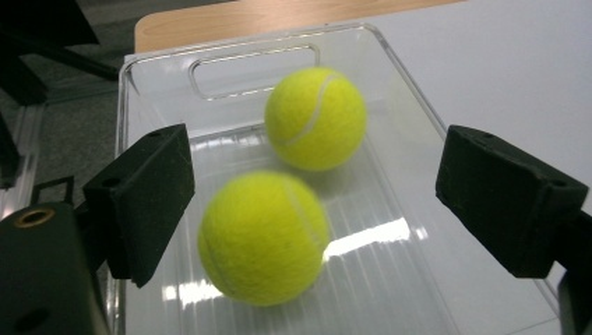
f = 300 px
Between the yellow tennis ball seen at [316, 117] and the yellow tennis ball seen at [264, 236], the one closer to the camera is the yellow tennis ball seen at [264, 236].
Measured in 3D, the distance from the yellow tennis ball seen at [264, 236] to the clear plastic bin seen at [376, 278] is 9 centimetres.
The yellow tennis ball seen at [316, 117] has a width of 6 centimetres.
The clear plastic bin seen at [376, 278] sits 18 centimetres from the camera.
